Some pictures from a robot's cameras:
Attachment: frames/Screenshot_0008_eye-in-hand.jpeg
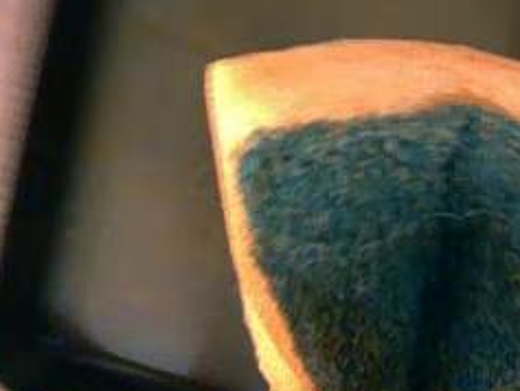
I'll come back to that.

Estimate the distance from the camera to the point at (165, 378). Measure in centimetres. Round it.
32

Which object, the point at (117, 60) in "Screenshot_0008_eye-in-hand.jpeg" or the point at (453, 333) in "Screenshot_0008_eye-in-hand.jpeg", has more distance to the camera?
point at (117, 60) in "Screenshot_0008_eye-in-hand.jpeg"

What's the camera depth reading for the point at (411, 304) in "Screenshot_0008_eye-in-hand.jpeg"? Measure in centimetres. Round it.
8

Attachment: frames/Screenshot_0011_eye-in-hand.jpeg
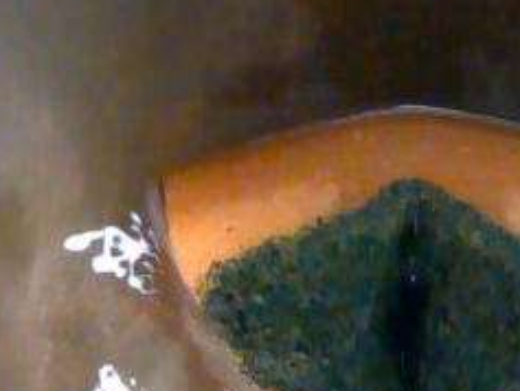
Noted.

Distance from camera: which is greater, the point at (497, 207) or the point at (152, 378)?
point at (152, 378)

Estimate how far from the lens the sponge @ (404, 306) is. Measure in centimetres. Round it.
7

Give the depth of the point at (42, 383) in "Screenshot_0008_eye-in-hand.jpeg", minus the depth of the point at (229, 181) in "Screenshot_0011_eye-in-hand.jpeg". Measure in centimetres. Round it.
23

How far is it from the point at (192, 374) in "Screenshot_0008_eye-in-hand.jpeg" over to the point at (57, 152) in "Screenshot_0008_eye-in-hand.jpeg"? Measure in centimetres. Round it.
11

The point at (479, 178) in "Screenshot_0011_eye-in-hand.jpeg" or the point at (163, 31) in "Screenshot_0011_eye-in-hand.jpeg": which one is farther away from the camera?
point at (163, 31) in "Screenshot_0011_eye-in-hand.jpeg"

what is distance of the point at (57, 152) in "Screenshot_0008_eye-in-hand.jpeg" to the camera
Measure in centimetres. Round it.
32

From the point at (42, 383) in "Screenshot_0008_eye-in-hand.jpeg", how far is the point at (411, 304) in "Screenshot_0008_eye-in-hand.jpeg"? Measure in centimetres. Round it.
26

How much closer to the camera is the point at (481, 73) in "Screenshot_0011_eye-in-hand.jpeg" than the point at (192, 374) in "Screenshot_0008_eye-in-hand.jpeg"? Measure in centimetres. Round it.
23

